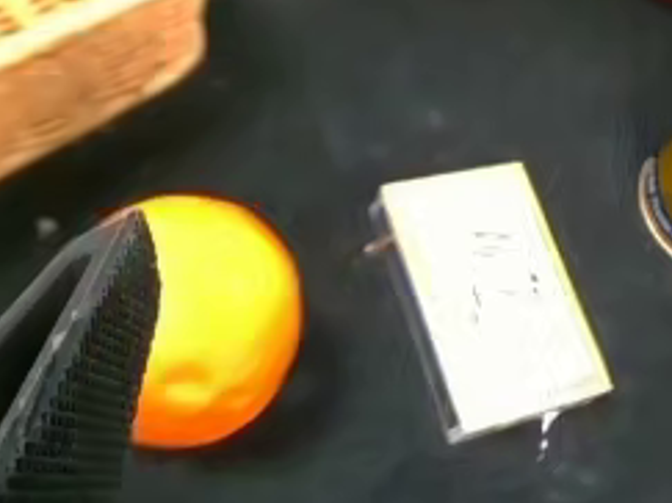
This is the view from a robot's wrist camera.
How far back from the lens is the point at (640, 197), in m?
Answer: 0.382
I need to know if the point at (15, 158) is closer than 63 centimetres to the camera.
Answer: Yes.
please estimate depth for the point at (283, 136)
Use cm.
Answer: 35.3
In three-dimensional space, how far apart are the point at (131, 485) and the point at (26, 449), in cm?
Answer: 21.3
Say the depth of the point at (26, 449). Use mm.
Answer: 86
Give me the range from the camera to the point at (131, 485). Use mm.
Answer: 288
